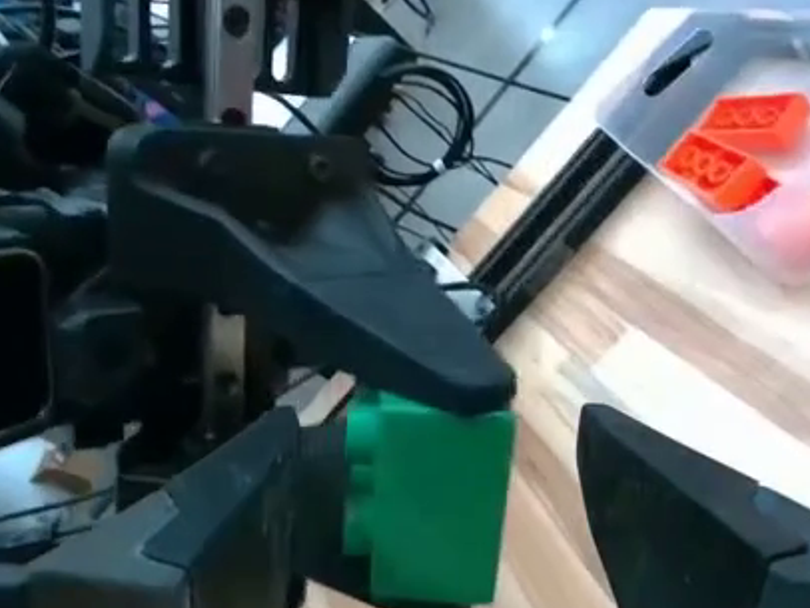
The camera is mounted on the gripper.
1. If you read the photo like a line of Hebrew text, does the orange block at pixel (719,172) come after or before the middle?
before
2. Which direction, right or left, is a sideways-moving arm going if it passes over the orange block at pixel (719,172) before the green block at pixel (431,455)?
left
3. If the photo is rotated 90 degrees clockwise, which ends up farther left: the green block at pixel (431,455) or the orange block at pixel (719,172)?
the green block
